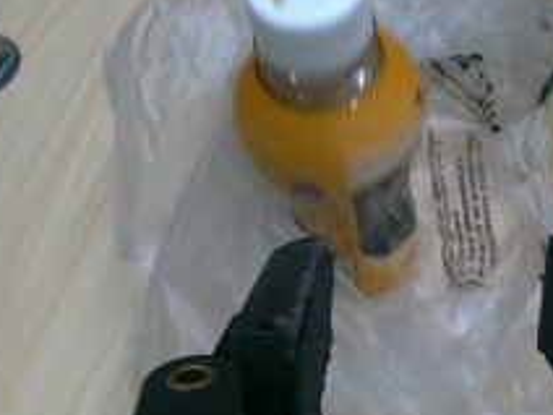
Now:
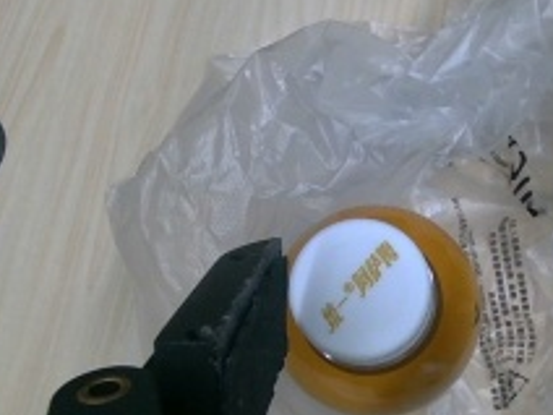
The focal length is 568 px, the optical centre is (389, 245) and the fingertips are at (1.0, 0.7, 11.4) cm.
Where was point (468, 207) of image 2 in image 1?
[437, 124]
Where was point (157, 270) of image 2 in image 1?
[140, 102]
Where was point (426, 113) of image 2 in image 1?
[401, 16]
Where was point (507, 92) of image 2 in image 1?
[474, 11]
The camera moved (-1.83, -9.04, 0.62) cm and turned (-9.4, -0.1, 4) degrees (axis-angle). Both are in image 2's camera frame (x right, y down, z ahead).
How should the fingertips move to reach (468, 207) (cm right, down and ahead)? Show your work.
Same point in image 1: (437, 124)
Lens distortion: small
Corrected for the turn = (437, 124) rotated by (9.4, 0.1, -4) degrees = (428, 19)
Shift in y = 19 - 207 = -188 px
Pixels from centre = 19 - 245 = -226 px
Depth = (focal length × move down - pixels from centre × move ahead) / shift = (568 × (-9.04) - (-226) × 0.62) / (-188) = (-5134.72 - (-140.12)) / (-188) = -4994.6 / (-188) = 26.6 cm
Right of the camera = (x - centre x) × depth / focal length = (468 - 389) × 26.6 / 568 = 3.7 cm
Down from the camera = (y - centre y) × depth / focal length = (207 - 245) × 26.6 / 568 = -1.8 cm
From the fingertips = (right, down, depth) - fingertips = (3.7, -1.8, 26.6) - (1.0, 0.7, 11.4) = (2.7, -2.5, 15.2) cm
Between the fingers? no
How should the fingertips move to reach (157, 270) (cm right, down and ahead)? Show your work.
Same point in image 1: (140, 102)
Lens distortion: small
Corrected for the turn = (140, 102) rotated by (9.4, 0.1, -4) degrees = (114, 17)
Shift in y = 17 - 270 = -253 px
Pixels from centre = 17 - 245 = -228 px
Depth = (focal length × move down - pixels from centre × move ahead) / shift = (568 × (-9.04) - (-228) × 0.62) / (-253) = (-5134.72 - (-141.36)) / (-253) = -4993.36 / (-253) = 19.7 cm
Right of the camera = (x - centre x) × depth / focal length = (157 - 389) × 19.7 / 568 = -8.0 cm
Down from the camera = (y - centre y) × depth / focal length = (270 - 245) × 19.7 / 568 = 0.9 cm
From the fingertips = (right, down, depth) - fingertips = (-8.0, 0.9, 19.7) - (1.0, 0.7, 11.4) = (-9.0, 0.2, 8.3) cm
Between the fingers? no
